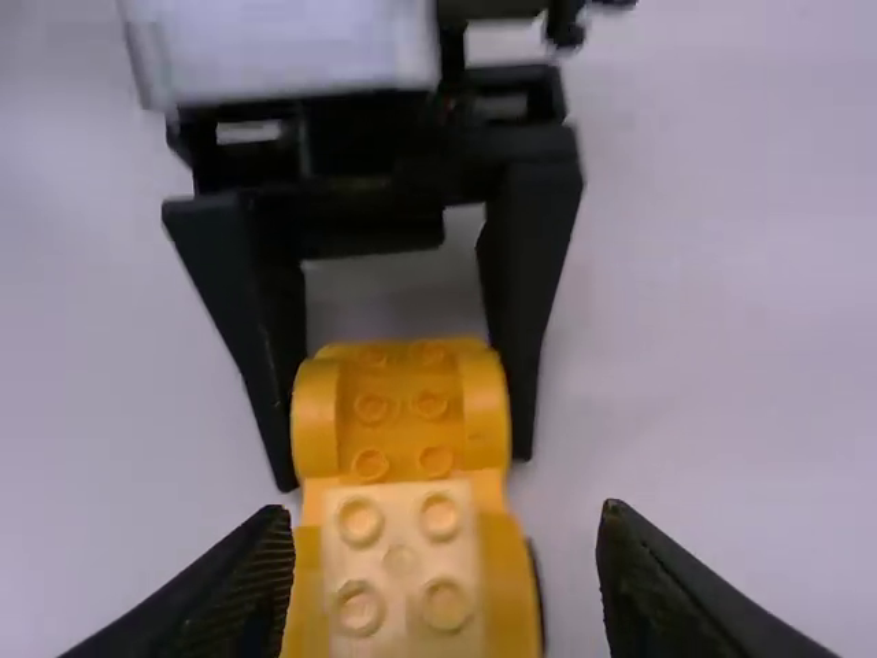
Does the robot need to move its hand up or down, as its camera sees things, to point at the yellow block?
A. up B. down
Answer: B. down
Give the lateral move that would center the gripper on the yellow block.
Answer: 0.006 m to the left.
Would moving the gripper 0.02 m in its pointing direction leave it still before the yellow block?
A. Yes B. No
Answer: B. No
